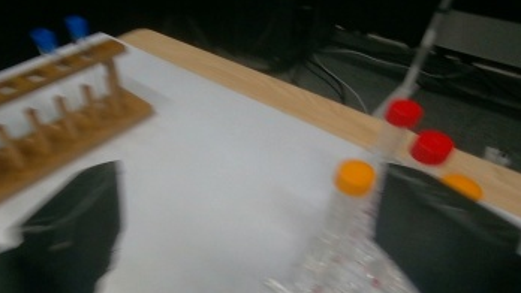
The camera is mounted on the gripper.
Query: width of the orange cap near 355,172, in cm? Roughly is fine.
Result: About 2 cm.
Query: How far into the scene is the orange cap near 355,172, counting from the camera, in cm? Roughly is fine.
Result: I'd estimate 18 cm.
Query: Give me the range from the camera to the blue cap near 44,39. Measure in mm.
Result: About 319 mm from the camera.
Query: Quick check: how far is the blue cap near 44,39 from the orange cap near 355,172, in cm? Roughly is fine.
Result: Around 31 cm, point to point.
